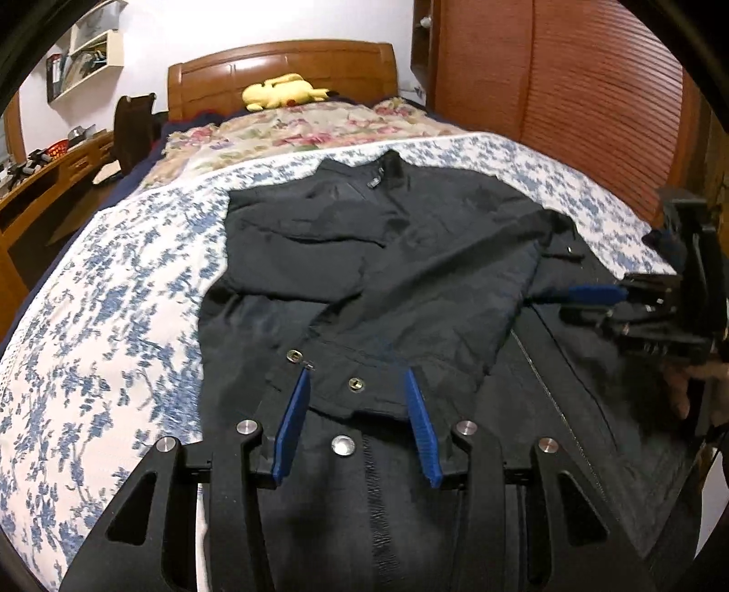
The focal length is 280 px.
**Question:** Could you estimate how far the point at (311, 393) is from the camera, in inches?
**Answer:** 6.6 in

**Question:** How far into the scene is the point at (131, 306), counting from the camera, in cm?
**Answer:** 23.0 cm

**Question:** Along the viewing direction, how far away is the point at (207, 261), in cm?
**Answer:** 28.1 cm

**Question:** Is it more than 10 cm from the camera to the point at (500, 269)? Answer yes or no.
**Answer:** Yes

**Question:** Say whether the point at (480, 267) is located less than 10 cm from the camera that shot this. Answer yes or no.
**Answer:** No

